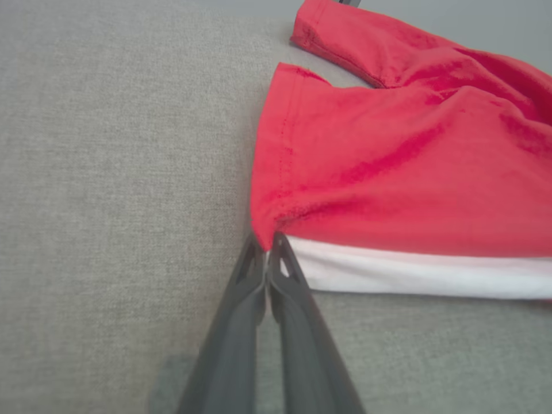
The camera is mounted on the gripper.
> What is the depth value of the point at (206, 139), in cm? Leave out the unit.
14.9
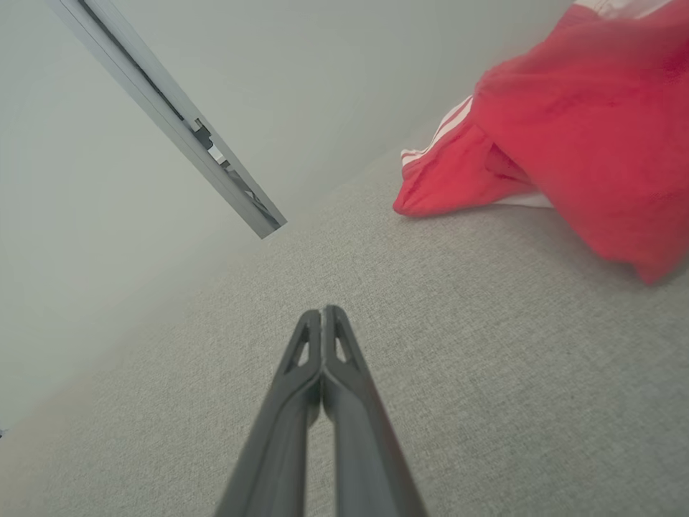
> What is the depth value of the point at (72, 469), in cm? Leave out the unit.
30.1
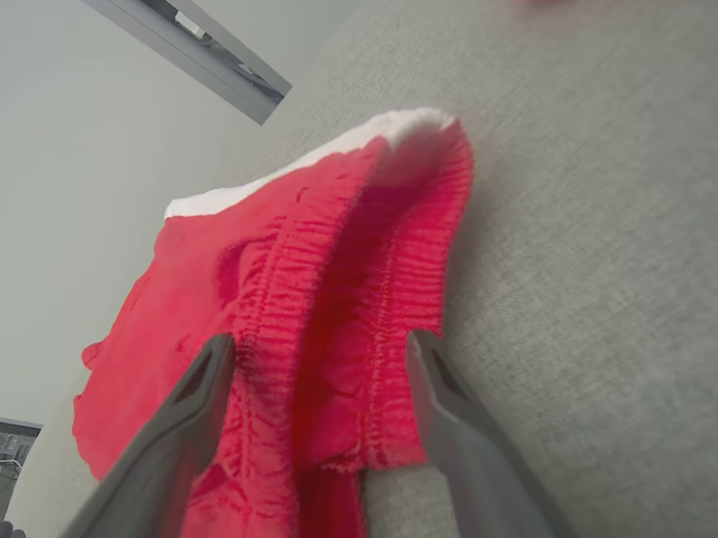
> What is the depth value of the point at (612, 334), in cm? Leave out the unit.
9.1
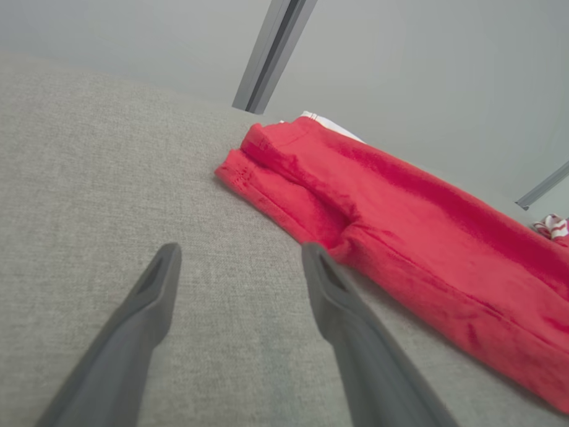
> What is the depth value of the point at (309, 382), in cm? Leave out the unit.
12.1
